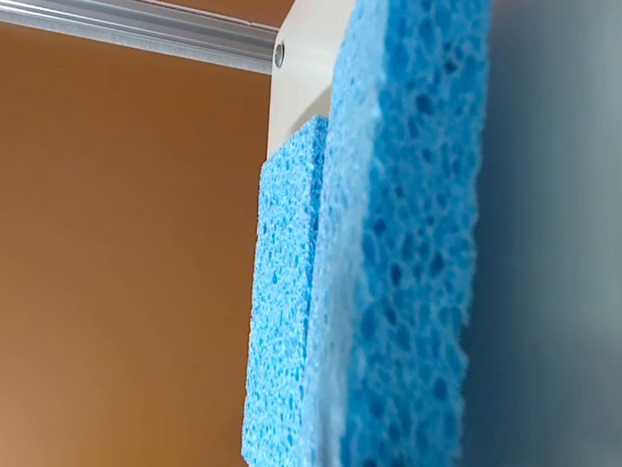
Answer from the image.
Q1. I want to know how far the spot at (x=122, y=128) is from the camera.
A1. The spot at (x=122, y=128) sits about 0.602 m away.

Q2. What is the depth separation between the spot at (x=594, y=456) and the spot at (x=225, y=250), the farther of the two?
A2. The spot at (x=225, y=250) sits 0.559 m further back.

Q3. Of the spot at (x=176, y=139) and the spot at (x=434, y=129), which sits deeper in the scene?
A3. I'd go with the spot at (x=176, y=139).

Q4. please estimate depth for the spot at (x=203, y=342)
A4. About 0.623 m from the camera.

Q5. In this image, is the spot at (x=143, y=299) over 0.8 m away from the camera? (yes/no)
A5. no

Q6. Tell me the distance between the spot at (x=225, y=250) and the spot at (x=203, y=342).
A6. Roughly 0.108 m in a straight line.

